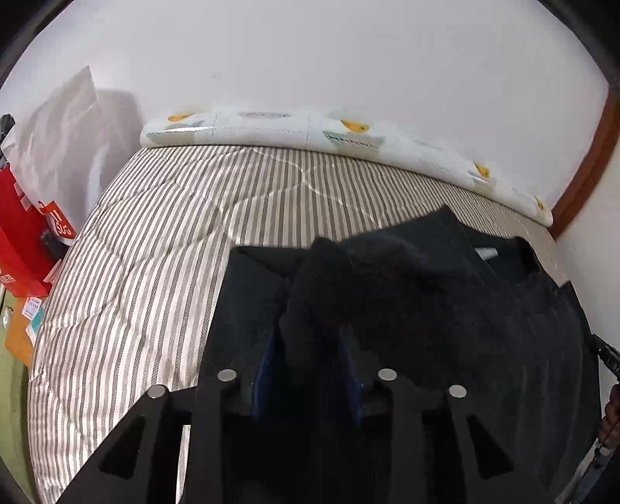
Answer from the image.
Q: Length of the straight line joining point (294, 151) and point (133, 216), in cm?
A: approximately 21.4 centimeters
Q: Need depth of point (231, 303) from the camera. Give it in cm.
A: approximately 13.1 centimeters
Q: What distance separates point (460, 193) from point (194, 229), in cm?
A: approximately 38.1 centimeters
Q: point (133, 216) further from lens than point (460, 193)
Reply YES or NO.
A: NO
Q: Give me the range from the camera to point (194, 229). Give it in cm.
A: approximately 19.1 centimeters
